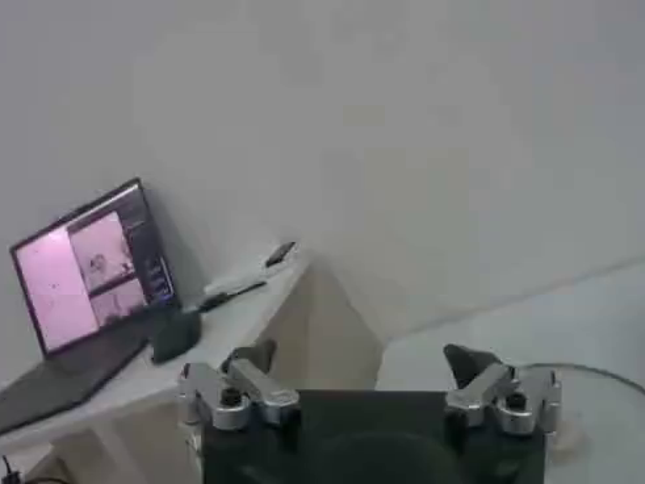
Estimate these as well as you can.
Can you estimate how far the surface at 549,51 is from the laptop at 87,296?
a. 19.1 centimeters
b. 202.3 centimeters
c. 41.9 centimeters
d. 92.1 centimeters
d
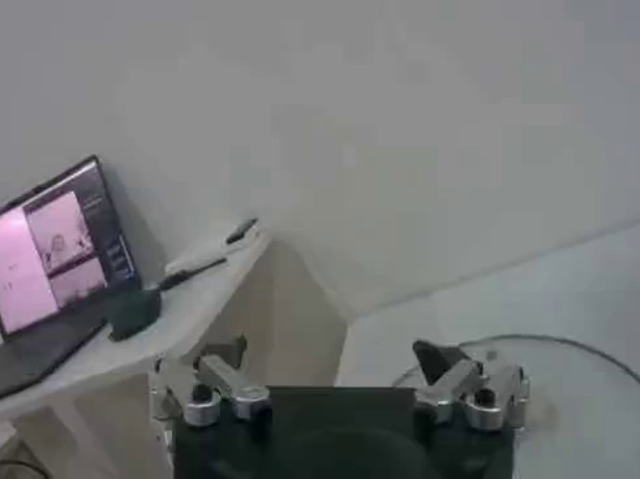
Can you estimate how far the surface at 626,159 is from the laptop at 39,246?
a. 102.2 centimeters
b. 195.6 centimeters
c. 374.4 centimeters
a
